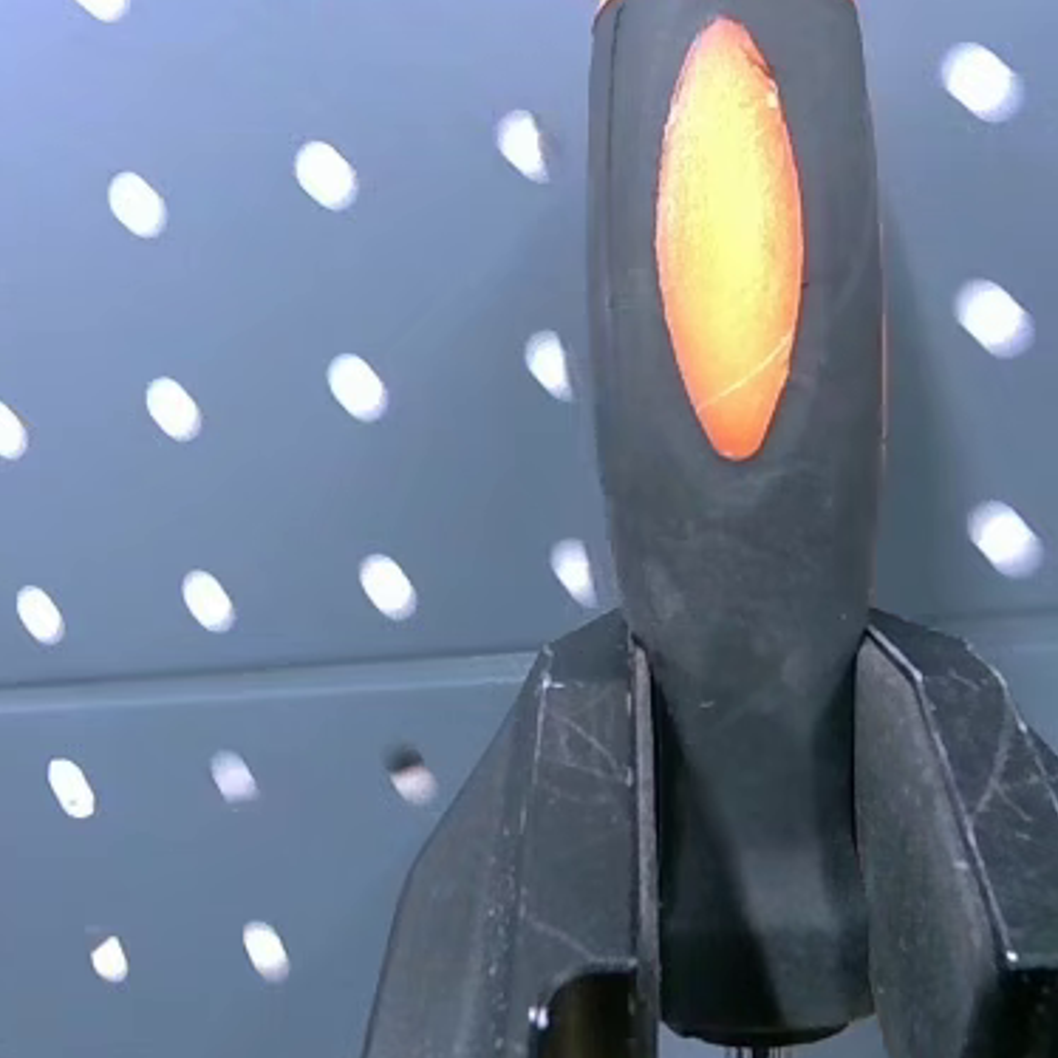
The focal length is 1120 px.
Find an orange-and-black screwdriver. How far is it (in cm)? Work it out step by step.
Position in the image: (734, 335)
Edges: (614, 559), (869, 551)
Size in pixels = √((869 − 614)² + (559 − 551)²) = 255 px
Real size ≈ 1.9 cm
Depth = focal length × real size ÷ size in pixels = 1120 × 1.9 ÷ 255 = 8.3 cm
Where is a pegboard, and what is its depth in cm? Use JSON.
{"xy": [86, 335], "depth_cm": 13.7}
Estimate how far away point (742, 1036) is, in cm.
8.4
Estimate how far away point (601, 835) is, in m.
0.07
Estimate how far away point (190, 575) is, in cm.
14.1
